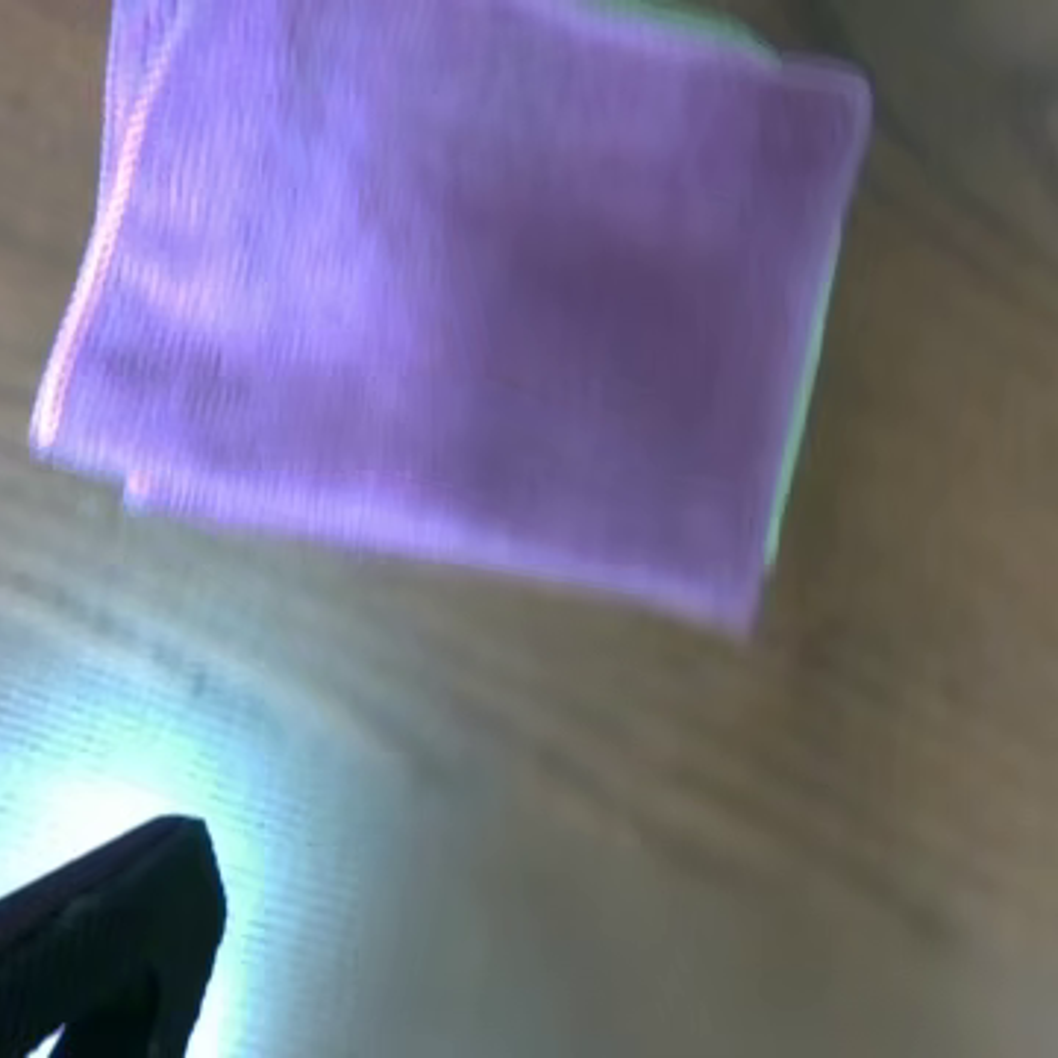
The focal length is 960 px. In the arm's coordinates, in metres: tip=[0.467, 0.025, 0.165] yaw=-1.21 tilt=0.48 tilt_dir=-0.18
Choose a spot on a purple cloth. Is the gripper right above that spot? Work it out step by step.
Purple cloth: at (442, 312)
Spot straight below the gripper: (482, 624)
Gap right in the picture ≈ -0.013 m
Gap up in the picture ≈ 0.074 m
Picture right, in the arm's axes = (cos(yaw), sin(yaw)) = (cos(-1.21), sin(-1.21)) = (0.353, -0.936)
Picture up, in the arm's axes = (-sin(yaw), cos(yaw)) = (0.936, 0.353)
Move = gap right × picture right + gap up × picture up = -0.013 × (0.353, -0.936) + 0.074 × (0.936, 0.353) = (0.065, 0.038) m
Target = tip + move = (0.467, 0.025) + (0.065, 0.038) = (0.532, 0.063) m
Length of the move = √(0.065² + 0.038²) = 0.075 m
Lined up (within 0.02 m)? 0.075 ≥ 0.02, so no
